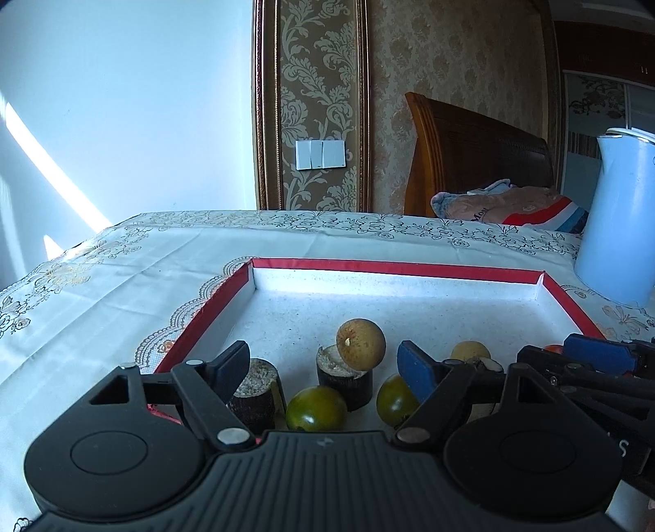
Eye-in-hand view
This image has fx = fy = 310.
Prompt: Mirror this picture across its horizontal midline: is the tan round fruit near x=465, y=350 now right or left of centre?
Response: Right

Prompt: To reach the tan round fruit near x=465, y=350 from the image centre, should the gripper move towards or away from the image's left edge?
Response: Away from

